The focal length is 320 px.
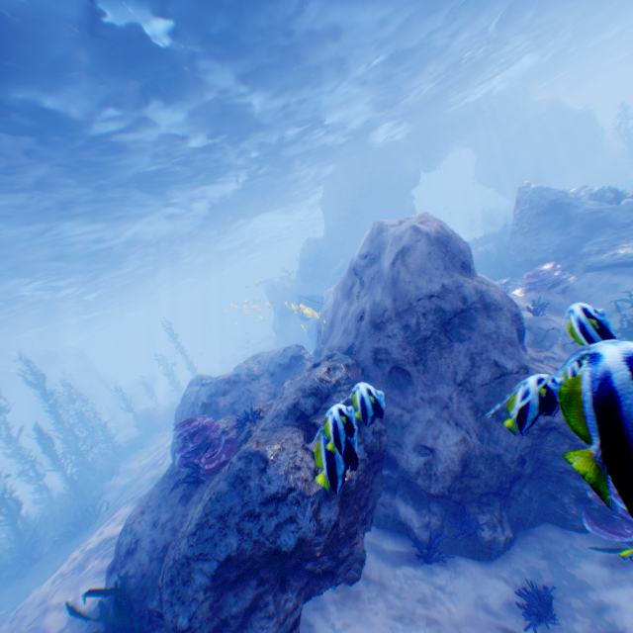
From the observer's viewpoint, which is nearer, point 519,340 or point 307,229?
point 519,340

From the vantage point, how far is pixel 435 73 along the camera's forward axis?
19.0 meters

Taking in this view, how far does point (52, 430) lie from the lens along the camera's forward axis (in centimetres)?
3388

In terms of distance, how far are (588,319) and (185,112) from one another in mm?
14002

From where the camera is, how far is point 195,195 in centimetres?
1947

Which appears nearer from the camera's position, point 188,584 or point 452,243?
point 188,584

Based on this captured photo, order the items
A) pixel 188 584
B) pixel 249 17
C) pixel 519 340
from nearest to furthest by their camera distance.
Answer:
pixel 188 584 < pixel 519 340 < pixel 249 17

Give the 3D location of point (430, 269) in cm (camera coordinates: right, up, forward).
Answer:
(218, 89, 603)

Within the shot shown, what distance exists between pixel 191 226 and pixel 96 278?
9246 millimetres

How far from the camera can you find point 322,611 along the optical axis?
15.0 feet

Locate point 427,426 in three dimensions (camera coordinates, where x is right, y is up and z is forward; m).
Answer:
(1.91, -1.90, 5.44)

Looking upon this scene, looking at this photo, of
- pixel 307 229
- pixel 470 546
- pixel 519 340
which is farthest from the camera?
pixel 307 229

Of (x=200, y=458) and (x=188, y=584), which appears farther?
(x=200, y=458)

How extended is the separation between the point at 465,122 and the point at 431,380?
3159cm

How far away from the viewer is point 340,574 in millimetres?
4039

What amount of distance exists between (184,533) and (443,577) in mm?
4101

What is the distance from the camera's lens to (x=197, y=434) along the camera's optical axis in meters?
5.99

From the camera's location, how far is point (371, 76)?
15.7 metres

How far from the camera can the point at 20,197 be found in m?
12.0

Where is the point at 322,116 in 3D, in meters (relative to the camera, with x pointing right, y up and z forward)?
(0.35, 11.00, 17.38)

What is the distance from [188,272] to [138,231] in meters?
22.6

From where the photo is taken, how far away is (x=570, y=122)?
2870 cm

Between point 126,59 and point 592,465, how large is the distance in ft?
40.4
